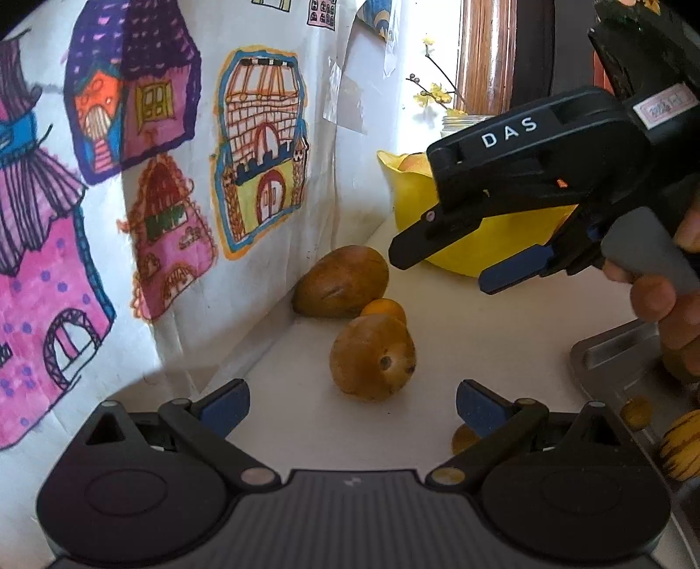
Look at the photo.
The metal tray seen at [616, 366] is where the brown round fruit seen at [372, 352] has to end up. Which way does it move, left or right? Right
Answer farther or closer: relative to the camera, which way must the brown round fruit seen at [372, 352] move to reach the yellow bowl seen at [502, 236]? Farther
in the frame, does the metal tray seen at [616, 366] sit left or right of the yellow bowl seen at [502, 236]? Right
